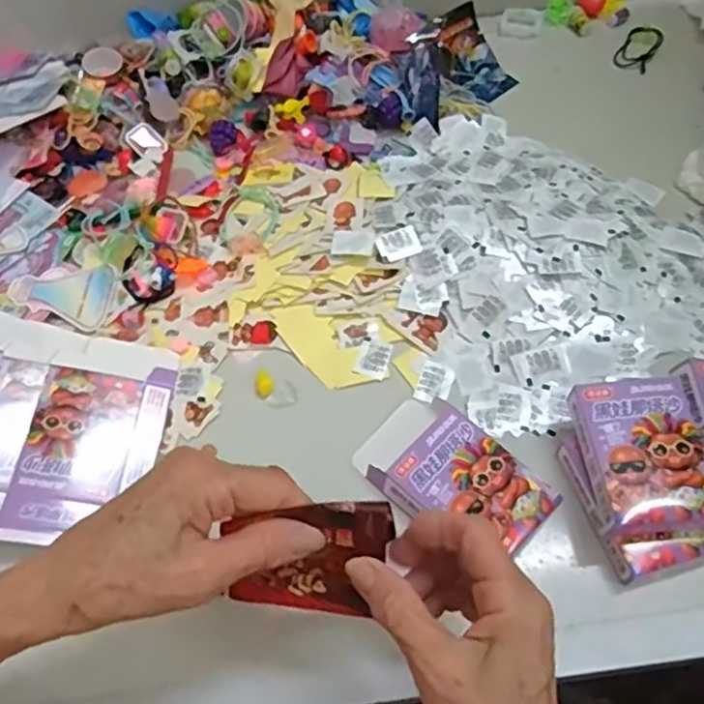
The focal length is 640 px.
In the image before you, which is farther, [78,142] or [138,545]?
[78,142]

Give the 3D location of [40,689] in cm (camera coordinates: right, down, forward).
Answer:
(-18.0, 19.5, 36.8)

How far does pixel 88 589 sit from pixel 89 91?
0.50m

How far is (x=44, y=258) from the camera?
20.36 inches

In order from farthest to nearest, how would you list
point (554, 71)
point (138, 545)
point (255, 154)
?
point (554, 71) → point (255, 154) → point (138, 545)

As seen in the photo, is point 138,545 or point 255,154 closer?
point 138,545

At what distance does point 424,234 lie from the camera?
1.632ft

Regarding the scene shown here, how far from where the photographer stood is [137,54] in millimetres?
605

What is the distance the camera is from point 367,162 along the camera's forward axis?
56.2cm

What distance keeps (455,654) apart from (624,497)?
0.16 meters

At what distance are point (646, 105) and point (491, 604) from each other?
1.732ft

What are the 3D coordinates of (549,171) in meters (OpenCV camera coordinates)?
(0.161, -0.147, 0.518)

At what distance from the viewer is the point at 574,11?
664 mm

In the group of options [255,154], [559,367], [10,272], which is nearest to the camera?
[559,367]

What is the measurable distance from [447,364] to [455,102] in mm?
265

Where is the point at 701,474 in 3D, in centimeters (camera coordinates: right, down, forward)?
(20.2, 7.1, 36.8)

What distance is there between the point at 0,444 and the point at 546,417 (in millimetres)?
363

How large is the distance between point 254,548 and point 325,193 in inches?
13.14

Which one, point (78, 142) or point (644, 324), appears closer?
point (644, 324)

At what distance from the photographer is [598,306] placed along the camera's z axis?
46.1 cm

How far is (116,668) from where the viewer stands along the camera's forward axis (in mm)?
381

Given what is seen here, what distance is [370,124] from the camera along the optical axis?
589mm

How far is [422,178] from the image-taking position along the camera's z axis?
537mm
